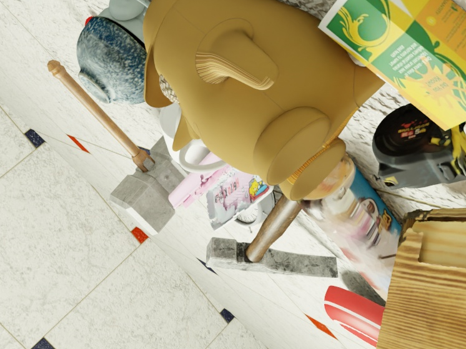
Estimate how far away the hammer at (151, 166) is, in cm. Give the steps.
Opposite edges: (52, 60), (156, 233)
True size parallel to the image plane ≈ 32.4 cm
Size in pixels = sqrt((156 - 52)^2 + (233 - 60)^2) = 202 px
Focal length ≈ 570 px
Depth = focal length * true size / size in pixels = 570 * 32.4 / 202 = 91.4 cm
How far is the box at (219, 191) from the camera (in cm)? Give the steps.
Opposite edges: (185, 177), (258, 216)
True size parallel to the image plane ≈ 11.7 cm
Size in pixels = sqrt((258 - 185)^2 + (216 - 177)^2) = 83 px
Depth = focal length * true size / size in pixels = 570 * 11.7 / 83 = 80.3 cm
